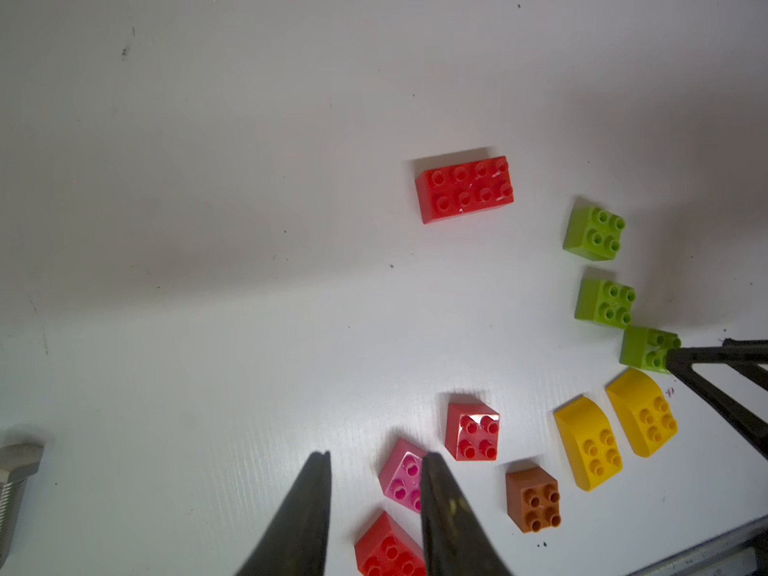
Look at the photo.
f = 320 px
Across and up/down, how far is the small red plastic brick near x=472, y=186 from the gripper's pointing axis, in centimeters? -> Right 7 cm / up 4 cm.
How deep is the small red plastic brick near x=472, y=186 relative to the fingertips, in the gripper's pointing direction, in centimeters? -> 17 cm.
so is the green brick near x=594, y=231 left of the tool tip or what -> Nope.
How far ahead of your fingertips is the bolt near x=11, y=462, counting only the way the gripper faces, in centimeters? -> 5 cm.
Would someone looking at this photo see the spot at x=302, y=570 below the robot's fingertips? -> Yep.
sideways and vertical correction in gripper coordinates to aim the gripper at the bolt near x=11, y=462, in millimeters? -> Left 200 mm / down 71 mm.
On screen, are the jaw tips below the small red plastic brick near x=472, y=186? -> Yep.
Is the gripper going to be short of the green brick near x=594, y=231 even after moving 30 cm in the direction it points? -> Nope.
